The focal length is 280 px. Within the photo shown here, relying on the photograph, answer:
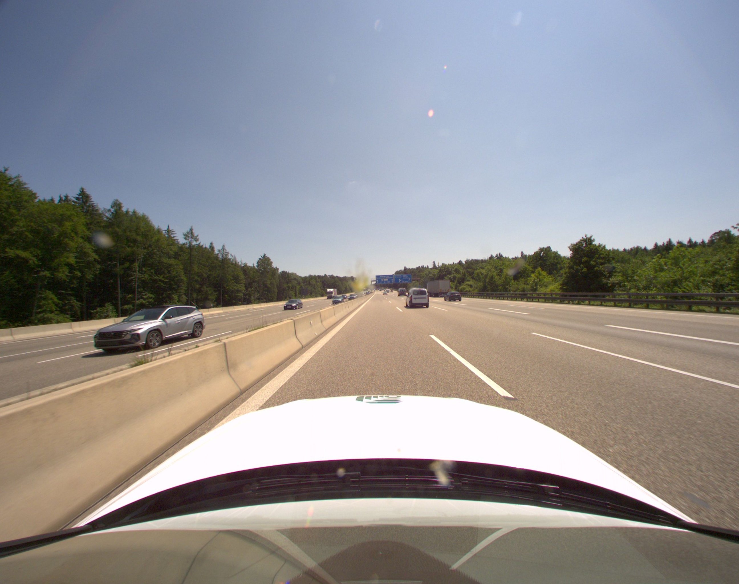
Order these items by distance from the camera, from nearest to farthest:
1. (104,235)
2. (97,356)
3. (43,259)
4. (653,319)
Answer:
(97,356) < (653,319) < (43,259) < (104,235)

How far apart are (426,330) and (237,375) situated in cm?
755

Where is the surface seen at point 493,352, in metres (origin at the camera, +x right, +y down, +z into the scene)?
(2.92, 1.50, 6.81)

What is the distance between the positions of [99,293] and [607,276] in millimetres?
99868

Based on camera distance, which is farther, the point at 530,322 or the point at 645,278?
the point at 645,278

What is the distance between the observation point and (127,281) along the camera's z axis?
6346 cm

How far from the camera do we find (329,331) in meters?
11.1

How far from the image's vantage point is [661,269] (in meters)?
25.6

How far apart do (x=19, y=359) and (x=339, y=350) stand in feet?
43.2

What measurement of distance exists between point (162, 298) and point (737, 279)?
8662 cm

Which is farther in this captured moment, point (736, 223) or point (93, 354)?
point (736, 223)

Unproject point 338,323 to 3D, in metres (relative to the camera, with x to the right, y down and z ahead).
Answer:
(-1.83, 1.63, 13.91)

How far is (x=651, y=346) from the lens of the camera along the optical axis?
272 inches

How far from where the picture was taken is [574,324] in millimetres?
11713

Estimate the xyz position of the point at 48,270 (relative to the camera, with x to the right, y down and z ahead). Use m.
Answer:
(-53.12, -3.20, 45.02)

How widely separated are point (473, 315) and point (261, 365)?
1426 centimetres

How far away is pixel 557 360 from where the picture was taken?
5.86m

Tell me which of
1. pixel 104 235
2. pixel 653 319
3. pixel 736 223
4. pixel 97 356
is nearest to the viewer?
pixel 97 356

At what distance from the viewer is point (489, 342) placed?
314 inches

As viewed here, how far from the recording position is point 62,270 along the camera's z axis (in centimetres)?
4175

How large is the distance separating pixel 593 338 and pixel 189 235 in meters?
90.3

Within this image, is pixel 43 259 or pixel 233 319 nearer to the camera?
pixel 233 319

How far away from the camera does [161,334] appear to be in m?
11.6
